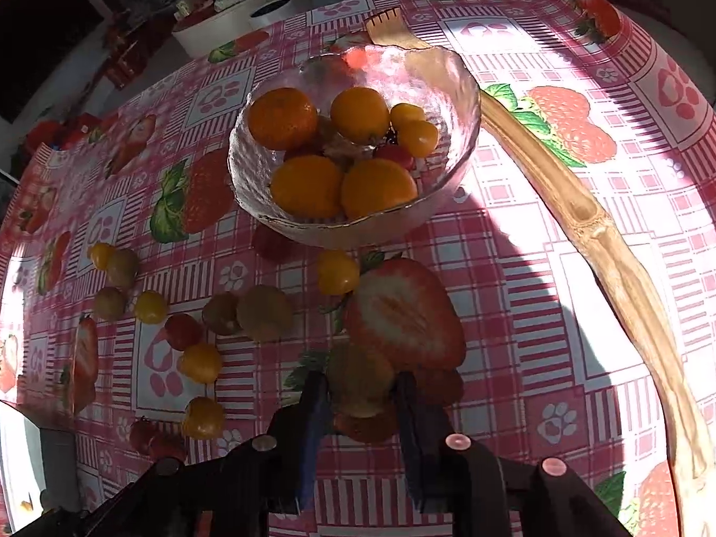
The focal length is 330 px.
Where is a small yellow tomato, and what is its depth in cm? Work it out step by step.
Position in the image: (338, 271)
Edges: (318, 272), (359, 272)
Apparent span = 359 - 318 = 41 px
Actual span ≈ 1.9 cm
Distance from the camera = focal length × actual span / apparent span = 330 × 1.9 / 41 = 15.3 cm
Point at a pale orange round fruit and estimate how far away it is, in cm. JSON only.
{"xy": [373, 183], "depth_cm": 13.0}
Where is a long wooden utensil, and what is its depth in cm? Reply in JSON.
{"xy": [588, 226], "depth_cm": 12.7}
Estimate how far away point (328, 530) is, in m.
0.123
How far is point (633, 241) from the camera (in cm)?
12.3
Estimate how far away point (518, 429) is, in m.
0.119
